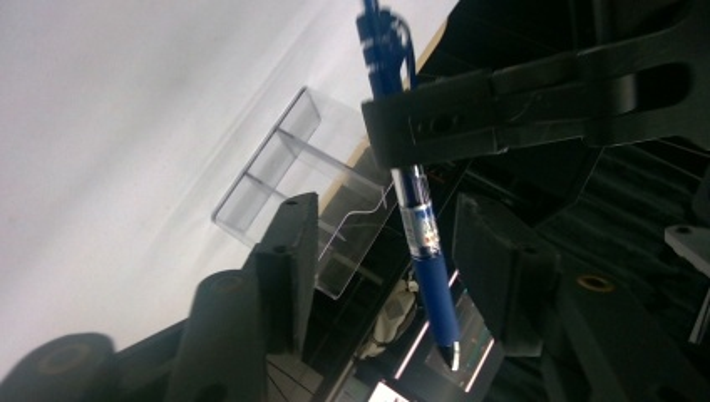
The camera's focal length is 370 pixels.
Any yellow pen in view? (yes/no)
no
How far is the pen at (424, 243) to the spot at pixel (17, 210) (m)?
about 0.16 m
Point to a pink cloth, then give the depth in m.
I'd need a view that shows the pink cloth, and this one doesn't.
